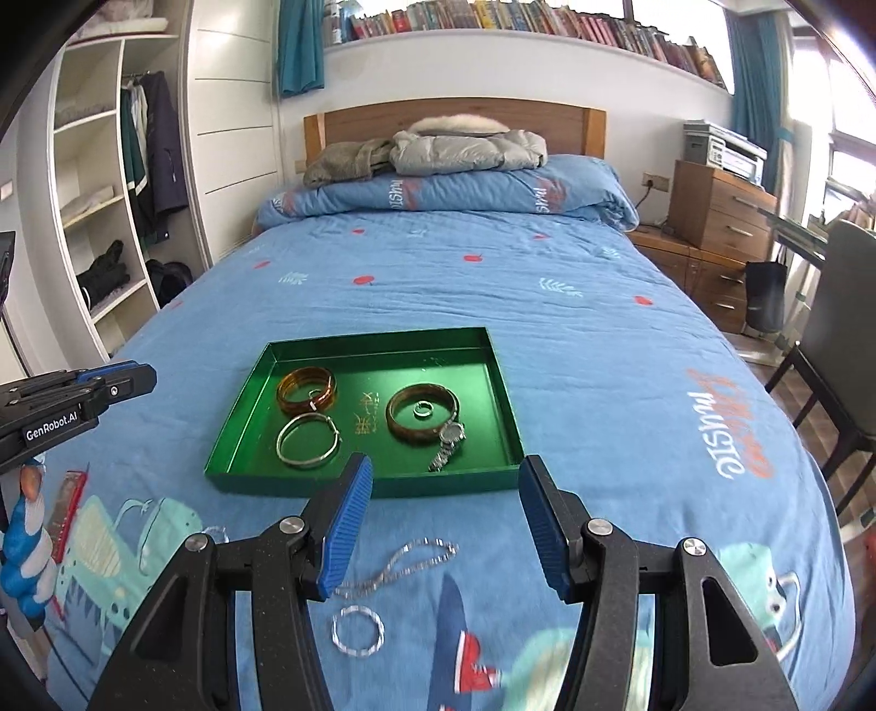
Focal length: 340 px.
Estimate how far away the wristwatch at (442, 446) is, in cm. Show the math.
Actual size ≈ 5.0 cm
Opposite edges: (429, 466), (460, 422)
Apparent size = √((460 − 429)² + (466 − 422)²) = 54 px
Depth = focal length × actual size ÷ apparent size = 340 × 5.0 ÷ 54 = 31.5 cm
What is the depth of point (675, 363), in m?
0.422
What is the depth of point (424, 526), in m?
0.254
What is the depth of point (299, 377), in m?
0.394
